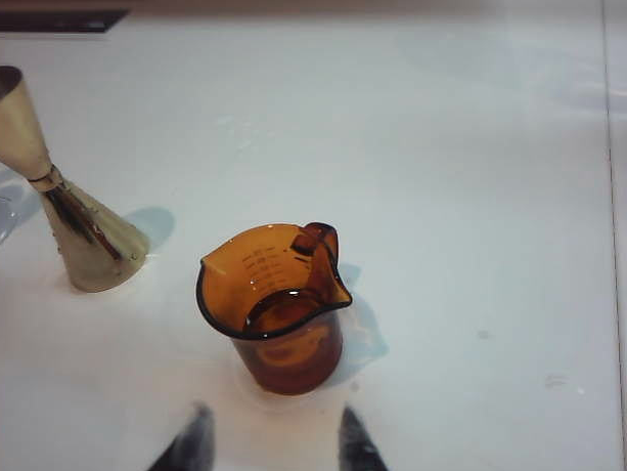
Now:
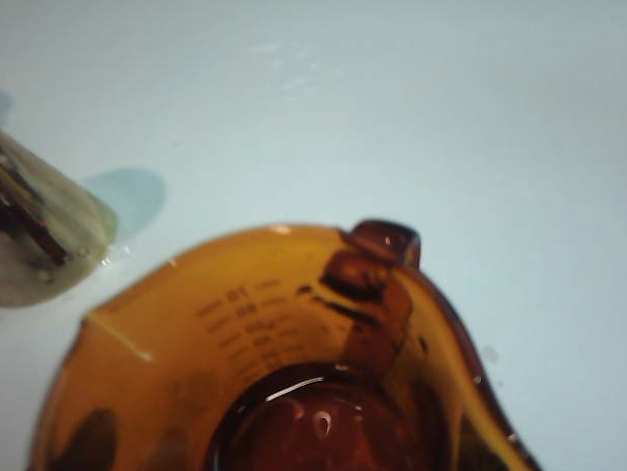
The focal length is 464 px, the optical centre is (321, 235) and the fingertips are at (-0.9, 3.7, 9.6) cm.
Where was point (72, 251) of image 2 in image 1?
[128, 257]
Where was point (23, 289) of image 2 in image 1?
[104, 279]
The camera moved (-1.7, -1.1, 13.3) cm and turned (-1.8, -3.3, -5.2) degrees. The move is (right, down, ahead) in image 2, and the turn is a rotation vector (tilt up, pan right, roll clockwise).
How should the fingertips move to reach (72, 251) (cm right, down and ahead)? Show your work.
Same point in image 1: (128, 257)
Lens distortion: small
With the camera's turn undone = (128, 257) rotated by (1.8, 3.3, 5.2) degrees = (158, 226)
Parallax in x = 158 − 72 = 86 px
Pixels from centre = 158 − 321 = -163 px
Depth = (focal length × move right − pixels from centre × move ahead) / parallax = (464 × (-1.7) − (-163) × 13.3) / 86 = (-788.8 − (-2167.9)) / 86 = 1379.1 / 86 = 16.0 cm
Right of the camera = (x − centre x) × depth / focal length = (72 − 321) × 16.0 / 464 = -8.6 cm
Down from the camera = (y − centre y) × depth / focal length = (251 − 235) × 16.0 / 464 = 0.6 cm
From the fingertips = (right, down, depth) − fingertips = (-8.6, 0.6, 16.0) − (-0.9, 3.7, 9.6) = (-7.7, -3.1, 6.4) cm
If I closed now, would that point be between the fingertips? no
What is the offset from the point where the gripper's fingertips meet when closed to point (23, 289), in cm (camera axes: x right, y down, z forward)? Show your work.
Same point in image 1: (104, 279)
Lens distortion: small
With the camera's turn undone = (104, 279) rotated by (1.8, 3.3, 5.2) degrees = (134, 245)
Parallax in x = 134 − 23 = 111 px
Pixels from centre = 134 − 321 = -187 px
Depth = (focal length × move right − pixels from centre × move ahead) / parallax = (464 × (-1.7) − (-187) × 13.3) / 111 = (-788.8 − (-2487.1)) / 111 = 1698.3 / 111 = 15.3 cm
Right of the camera = (x − centre x) × depth / focal length = (23 − 321) × 15.3 / 464 = -9.8 cm
Down from the camera = (y − centre y) × depth / focal length = (289 − 235) × 15.3 / 464 = 1.8 cm
From the fingertips = (right, down, depth) − fingertips = (-9.8, 1.8, 15.3) − (-0.9, 3.7, 9.6) = (-8.9, -1.9, 5.7) cm
If I closed now, would that point be between the fingertips? no
